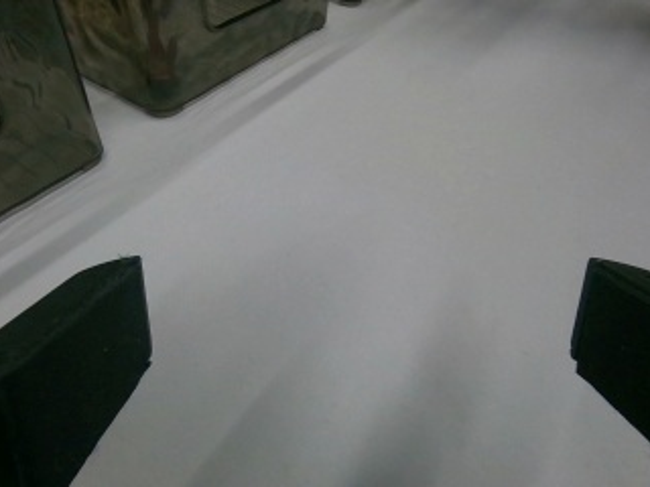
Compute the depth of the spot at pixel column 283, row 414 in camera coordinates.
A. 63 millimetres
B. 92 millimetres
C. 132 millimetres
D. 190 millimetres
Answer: C. 132 millimetres
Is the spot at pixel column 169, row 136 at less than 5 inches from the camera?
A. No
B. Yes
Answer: A. No
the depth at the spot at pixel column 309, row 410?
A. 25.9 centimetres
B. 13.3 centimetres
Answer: B. 13.3 centimetres
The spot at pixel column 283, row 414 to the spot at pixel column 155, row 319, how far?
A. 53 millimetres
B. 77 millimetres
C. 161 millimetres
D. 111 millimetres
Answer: A. 53 millimetres
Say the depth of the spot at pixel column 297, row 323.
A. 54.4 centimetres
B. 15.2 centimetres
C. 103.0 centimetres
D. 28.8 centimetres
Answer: B. 15.2 centimetres
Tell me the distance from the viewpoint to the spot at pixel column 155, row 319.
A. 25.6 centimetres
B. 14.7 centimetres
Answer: B. 14.7 centimetres
